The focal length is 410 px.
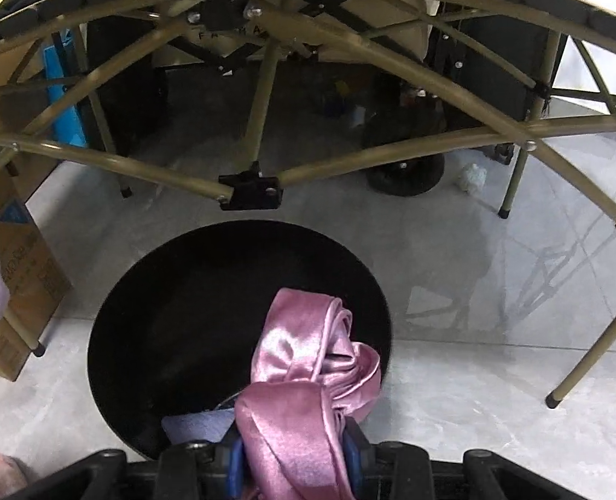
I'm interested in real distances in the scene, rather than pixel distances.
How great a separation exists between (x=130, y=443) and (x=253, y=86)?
127.0 cm

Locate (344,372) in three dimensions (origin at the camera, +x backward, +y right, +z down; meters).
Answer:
(-0.152, 0.015, 0.047)

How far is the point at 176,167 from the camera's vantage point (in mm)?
933

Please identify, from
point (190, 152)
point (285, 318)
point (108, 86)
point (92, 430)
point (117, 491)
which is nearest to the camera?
point (117, 491)

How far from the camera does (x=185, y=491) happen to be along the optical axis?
0.065 meters

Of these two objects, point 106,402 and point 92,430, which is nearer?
point 106,402

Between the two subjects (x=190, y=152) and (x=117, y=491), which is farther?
(x=190, y=152)

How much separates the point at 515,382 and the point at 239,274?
43.1 cm

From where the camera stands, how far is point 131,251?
729 millimetres

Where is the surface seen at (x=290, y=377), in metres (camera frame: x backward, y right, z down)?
(-0.139, -0.006, 0.045)

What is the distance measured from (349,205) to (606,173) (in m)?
0.872

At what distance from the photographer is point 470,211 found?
799mm

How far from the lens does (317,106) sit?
44.96 inches

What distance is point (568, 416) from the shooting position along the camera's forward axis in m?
0.476

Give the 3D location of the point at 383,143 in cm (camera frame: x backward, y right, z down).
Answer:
(-75.4, 14.2, -20.8)

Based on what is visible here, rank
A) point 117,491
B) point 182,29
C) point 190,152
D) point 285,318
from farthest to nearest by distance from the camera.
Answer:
1. point 190,152
2. point 182,29
3. point 285,318
4. point 117,491

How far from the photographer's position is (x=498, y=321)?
603mm

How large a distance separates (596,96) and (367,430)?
1.808 feet

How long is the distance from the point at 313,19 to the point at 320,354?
190 millimetres

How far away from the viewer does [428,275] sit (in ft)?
2.203

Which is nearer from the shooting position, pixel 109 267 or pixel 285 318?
pixel 285 318

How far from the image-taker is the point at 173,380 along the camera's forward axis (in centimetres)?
38.6

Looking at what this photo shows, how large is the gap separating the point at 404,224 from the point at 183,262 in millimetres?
512
